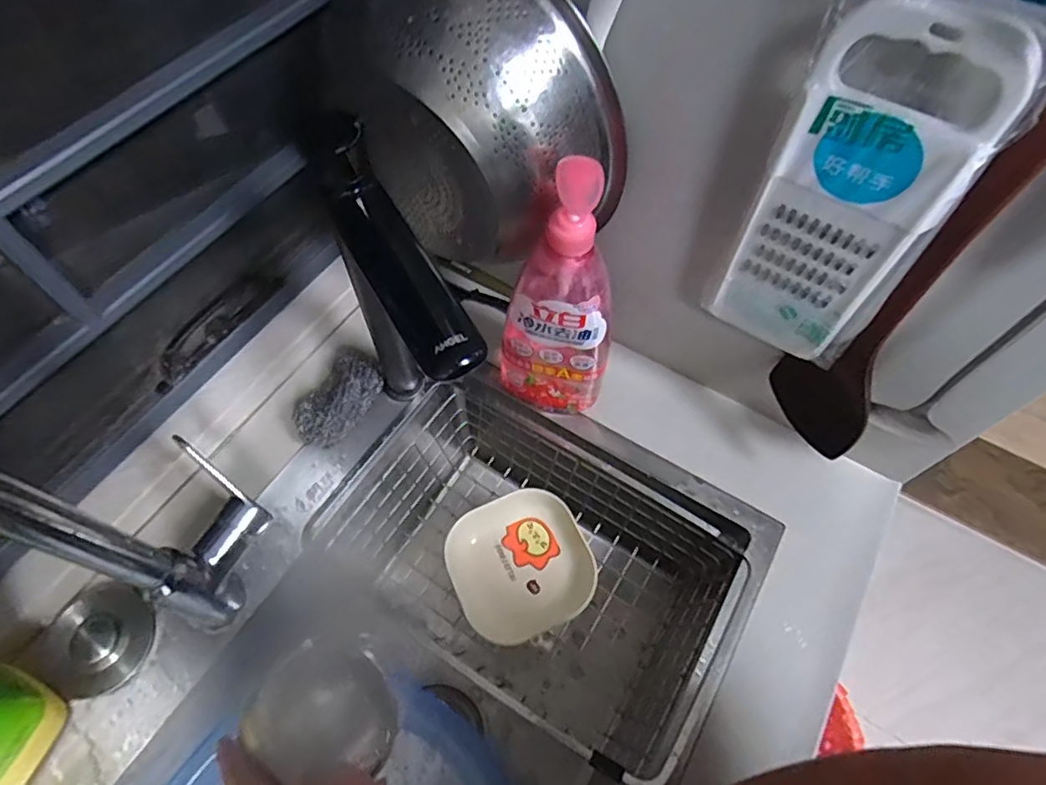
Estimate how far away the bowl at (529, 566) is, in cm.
62.6
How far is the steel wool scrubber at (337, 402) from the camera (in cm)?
60.2
